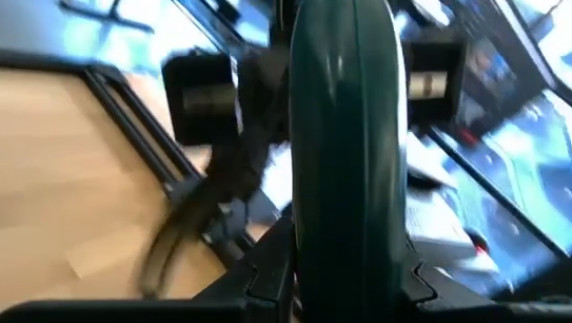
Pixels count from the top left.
The depth of pixel <550, 26> is 2.58 metres.
The depth of pixel <343, 53> is 0.06 metres.
The depth of pixel <44, 18> is 2.30 metres.
The depth of pixel <212, 233> is 0.54 metres.
The depth of pixel <135, 37> is 2.94 metres.
